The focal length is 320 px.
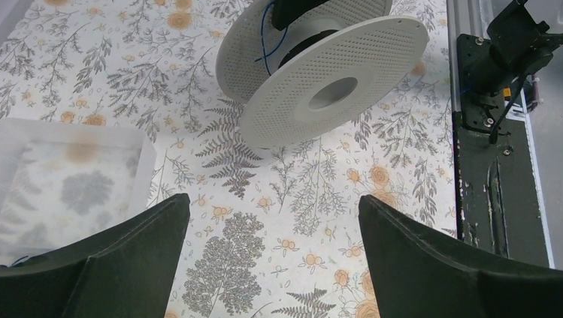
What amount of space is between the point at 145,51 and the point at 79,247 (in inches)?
19.12

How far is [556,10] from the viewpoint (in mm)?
388

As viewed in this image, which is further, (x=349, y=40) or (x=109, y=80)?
(x=109, y=80)

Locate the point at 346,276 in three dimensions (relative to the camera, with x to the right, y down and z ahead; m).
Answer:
(0.081, 0.147, 0.404)

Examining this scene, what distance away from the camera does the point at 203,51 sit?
20.28 inches

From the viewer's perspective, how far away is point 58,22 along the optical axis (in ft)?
1.654

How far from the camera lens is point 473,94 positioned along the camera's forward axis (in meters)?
0.533

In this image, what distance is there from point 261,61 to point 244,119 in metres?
0.070

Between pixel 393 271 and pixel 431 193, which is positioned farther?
pixel 431 193

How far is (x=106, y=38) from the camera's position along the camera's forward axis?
1.651ft

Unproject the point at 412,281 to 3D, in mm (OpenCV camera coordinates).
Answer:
(37, 35, 92)

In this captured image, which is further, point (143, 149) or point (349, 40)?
point (143, 149)

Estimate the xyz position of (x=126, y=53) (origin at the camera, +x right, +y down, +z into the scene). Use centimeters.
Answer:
(-24.0, -16.4, 49.7)

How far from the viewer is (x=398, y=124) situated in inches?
19.87

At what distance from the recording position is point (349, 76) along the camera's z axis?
0.983 ft

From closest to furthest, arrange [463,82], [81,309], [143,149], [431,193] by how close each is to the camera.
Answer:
1. [81,309]
2. [143,149]
3. [431,193]
4. [463,82]

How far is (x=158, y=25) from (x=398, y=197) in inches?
18.28

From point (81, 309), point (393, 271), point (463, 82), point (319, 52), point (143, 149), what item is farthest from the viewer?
point (463, 82)

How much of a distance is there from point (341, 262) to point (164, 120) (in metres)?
0.310

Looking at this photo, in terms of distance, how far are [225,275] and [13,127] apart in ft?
1.039

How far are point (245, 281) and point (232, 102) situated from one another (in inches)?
9.99

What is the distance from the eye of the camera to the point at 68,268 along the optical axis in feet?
0.215

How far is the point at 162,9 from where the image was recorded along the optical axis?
54.1 cm
